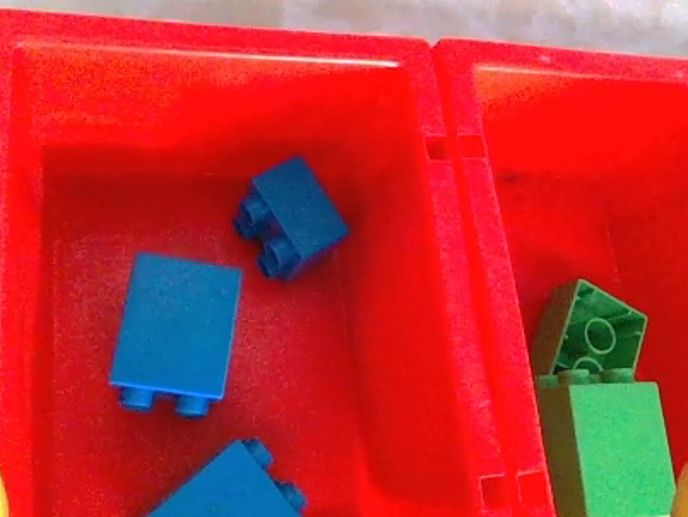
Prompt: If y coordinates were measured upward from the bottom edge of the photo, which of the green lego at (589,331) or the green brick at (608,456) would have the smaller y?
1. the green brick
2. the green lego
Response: 1. the green brick

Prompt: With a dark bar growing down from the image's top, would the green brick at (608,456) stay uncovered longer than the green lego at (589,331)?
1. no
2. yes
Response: 2. yes

